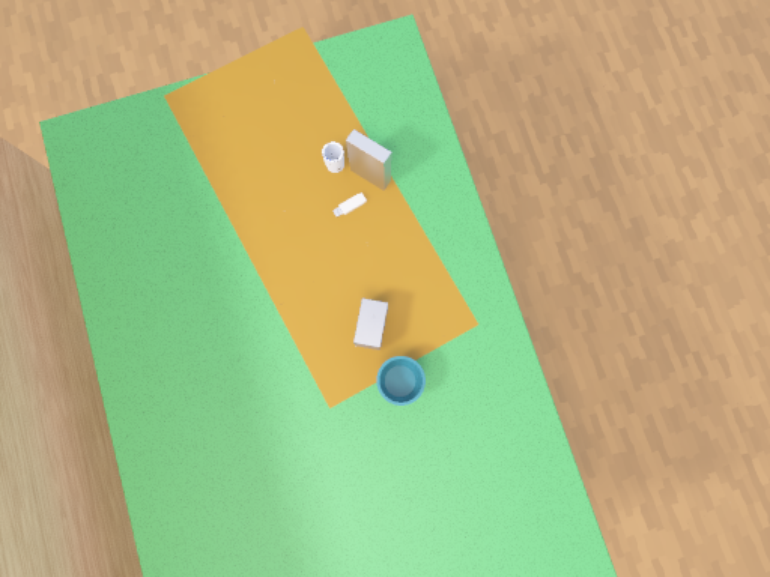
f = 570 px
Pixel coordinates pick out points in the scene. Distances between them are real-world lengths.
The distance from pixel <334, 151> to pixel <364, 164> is 7.4 cm.
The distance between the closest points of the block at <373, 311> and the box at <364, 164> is 18.1 cm.
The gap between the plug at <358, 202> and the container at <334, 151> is 4.8 cm.
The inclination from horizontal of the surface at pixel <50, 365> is 90°.
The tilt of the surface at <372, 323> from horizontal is 1°.
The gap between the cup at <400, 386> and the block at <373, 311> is 2.0 cm.
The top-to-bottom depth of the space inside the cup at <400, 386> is 5.0 cm.
